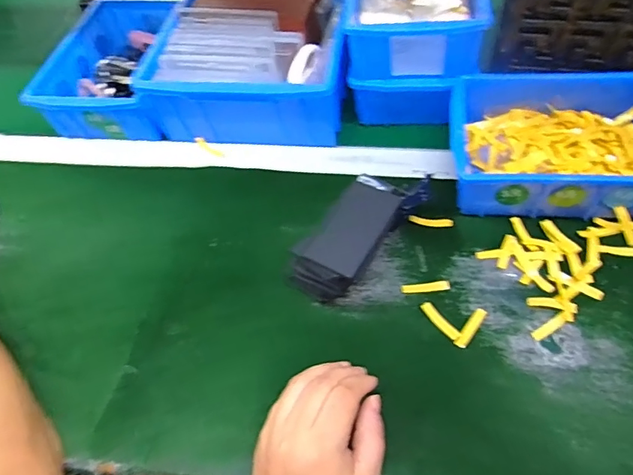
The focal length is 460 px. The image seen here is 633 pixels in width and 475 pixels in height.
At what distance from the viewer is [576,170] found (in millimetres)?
395

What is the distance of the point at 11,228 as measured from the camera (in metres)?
0.509

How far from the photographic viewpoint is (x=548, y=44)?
399 millimetres

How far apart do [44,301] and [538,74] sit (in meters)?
0.507

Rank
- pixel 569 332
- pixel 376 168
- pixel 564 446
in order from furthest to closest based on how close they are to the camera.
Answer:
pixel 376 168 > pixel 569 332 > pixel 564 446

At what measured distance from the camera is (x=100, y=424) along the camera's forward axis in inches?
14.37

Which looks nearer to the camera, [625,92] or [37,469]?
[37,469]

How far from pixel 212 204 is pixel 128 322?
141mm

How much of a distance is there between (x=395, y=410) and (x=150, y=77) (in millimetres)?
401

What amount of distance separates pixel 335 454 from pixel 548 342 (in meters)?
0.193

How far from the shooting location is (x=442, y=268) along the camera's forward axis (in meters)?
0.396

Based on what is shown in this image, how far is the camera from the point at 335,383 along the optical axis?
29.6cm

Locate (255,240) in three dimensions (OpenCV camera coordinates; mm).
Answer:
(-56, 4, 444)

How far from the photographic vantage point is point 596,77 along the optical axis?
0.405 m

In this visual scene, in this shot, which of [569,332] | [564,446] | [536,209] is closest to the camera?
[564,446]

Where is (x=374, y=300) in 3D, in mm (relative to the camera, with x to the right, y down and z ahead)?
(51, 54, 389)

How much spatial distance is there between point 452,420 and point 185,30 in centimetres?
47.3

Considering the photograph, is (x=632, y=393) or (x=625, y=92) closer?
(x=632, y=393)

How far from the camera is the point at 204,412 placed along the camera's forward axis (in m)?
0.350

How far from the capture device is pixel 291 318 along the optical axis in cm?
38.7

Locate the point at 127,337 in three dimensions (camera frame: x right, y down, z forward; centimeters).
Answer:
(-15.6, 8.5, 40.1)

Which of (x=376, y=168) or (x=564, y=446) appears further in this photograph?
(x=376, y=168)
